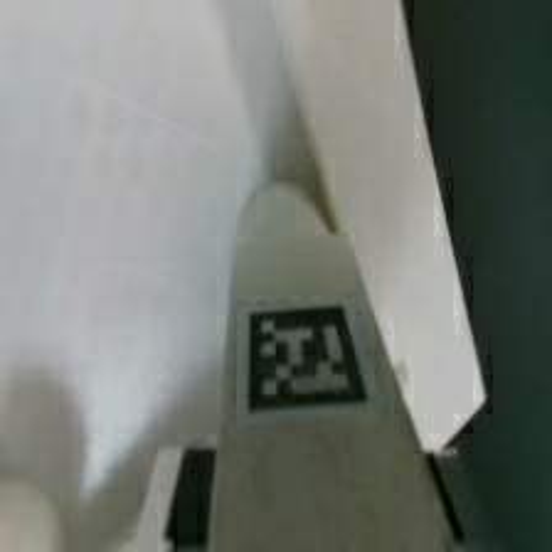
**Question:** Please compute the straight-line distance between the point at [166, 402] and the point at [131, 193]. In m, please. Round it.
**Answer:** About 0.04 m, straight-line.

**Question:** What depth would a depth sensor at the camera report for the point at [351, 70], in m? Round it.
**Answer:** Depth: 0.10 m.

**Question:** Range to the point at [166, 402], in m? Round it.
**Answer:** Around 0.14 m.

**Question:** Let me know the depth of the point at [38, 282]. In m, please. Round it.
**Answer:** Roughly 0.13 m.

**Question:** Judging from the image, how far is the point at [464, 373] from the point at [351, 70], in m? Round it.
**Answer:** Around 0.07 m.

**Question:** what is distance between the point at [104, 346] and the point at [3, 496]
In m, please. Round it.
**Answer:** Approximately 0.04 m.

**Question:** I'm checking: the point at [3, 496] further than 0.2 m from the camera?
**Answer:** no

